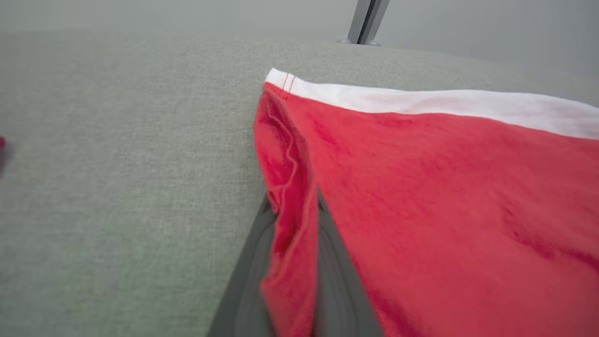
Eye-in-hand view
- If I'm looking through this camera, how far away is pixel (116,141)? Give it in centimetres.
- approx. 13.3 centimetres
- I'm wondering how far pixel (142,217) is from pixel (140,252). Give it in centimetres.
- approx. 1.7 centimetres
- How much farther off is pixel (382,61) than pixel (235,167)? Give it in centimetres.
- approx. 10.8 centimetres
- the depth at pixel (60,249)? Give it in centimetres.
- approx. 9.6 centimetres
